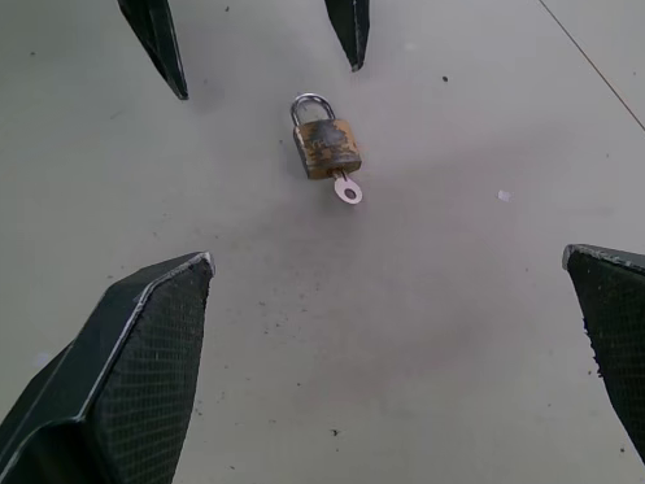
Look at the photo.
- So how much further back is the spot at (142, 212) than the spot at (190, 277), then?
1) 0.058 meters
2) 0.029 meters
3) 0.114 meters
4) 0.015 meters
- 3
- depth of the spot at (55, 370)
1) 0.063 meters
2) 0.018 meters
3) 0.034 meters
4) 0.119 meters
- 1
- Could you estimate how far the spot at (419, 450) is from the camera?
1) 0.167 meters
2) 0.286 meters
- 1
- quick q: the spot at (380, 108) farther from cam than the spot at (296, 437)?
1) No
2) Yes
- 2
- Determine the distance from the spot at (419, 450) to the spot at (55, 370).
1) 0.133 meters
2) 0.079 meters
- 1
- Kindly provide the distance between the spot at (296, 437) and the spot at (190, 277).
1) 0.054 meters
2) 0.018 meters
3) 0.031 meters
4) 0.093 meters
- 4
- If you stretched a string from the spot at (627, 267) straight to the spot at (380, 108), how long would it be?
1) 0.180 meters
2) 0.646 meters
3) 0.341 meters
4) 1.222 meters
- 1
